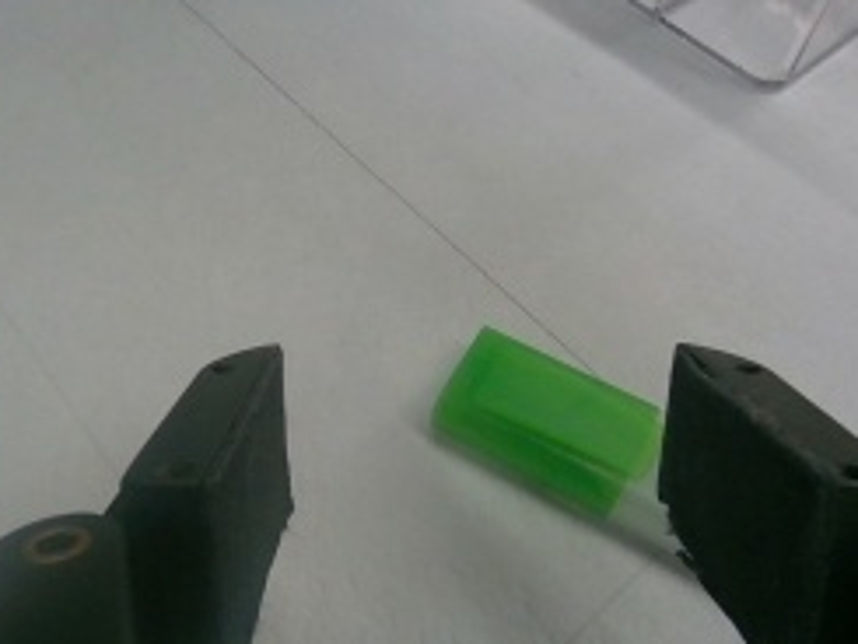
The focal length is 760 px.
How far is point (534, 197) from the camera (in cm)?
19.3
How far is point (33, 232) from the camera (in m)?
0.186
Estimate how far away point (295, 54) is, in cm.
21.9
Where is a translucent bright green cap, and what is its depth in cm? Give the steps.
Pixel: (537, 414)
Opposite edges: (454, 375), (645, 470)
Size in the image = √((645 − 454)² + (470 − 375)²) = 213 px
Real size ≈ 4.0 cm
Distance = focal length × real size ÷ size in the image = 760 × 4.0 ÷ 213 = 14.3 cm
